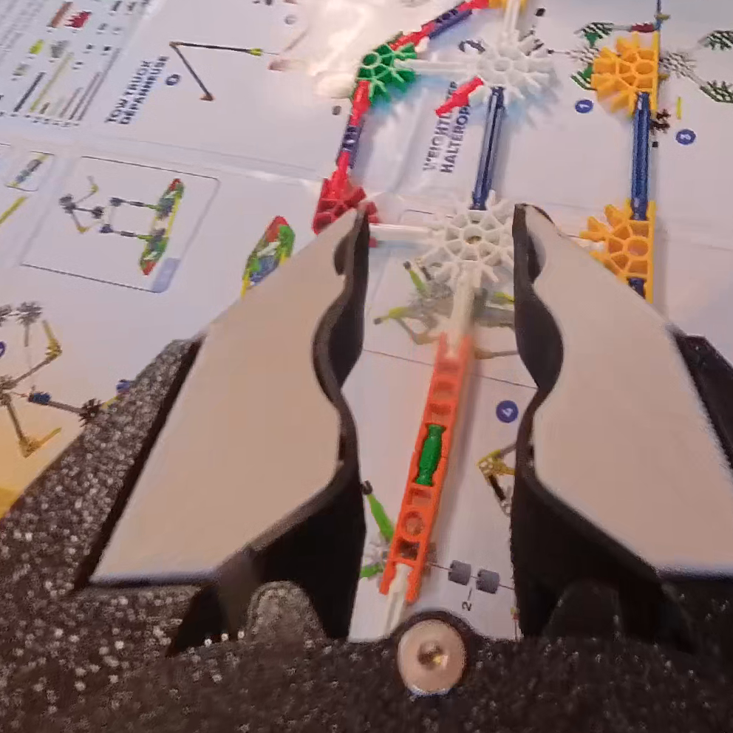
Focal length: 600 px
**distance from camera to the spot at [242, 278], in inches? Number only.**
8.7

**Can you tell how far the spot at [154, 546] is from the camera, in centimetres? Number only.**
7.3

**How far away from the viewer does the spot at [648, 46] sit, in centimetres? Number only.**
20.2

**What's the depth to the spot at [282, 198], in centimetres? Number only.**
22.6

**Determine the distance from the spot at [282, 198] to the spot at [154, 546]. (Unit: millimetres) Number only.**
176

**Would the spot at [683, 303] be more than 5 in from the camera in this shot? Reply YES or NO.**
YES

